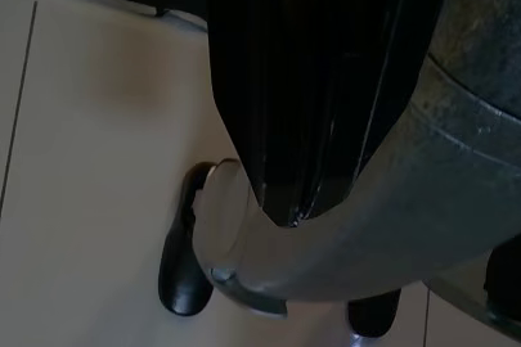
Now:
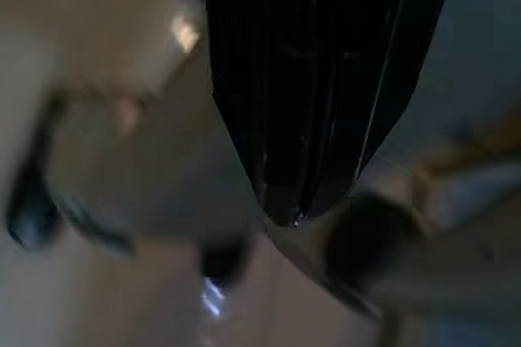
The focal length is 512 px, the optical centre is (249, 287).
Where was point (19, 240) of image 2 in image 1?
[172, 308]
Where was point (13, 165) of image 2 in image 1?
[162, 239]
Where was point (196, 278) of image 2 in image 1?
[342, 327]
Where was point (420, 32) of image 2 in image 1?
on the gripper
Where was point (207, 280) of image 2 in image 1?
[355, 329]
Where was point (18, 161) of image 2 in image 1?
[166, 235]
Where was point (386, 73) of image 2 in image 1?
on the gripper
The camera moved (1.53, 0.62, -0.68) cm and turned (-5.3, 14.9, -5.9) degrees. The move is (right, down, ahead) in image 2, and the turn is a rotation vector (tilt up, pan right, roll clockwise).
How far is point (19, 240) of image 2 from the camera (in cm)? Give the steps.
Same point in image 1: (172, 308)
Lens distortion: small
With the camera's turn undone = (172, 308) rotated by (5.3, -14.9, 5.9) degrees = (27, 244)
Parallax in x = 27 - 19 = 8 px, too small to triangulate
Depth ≈ 56.8 cm
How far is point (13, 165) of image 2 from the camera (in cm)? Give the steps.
Same point in image 1: (162, 239)
Lens distortion: small
With the camera's turn undone = (162, 239) rotated by (5.3, -14.9, 5.9) degrees = (22, 167)
Parallax in x = 22 - 13 = 9 px, too small to triangulate
Depth ≈ 55.3 cm
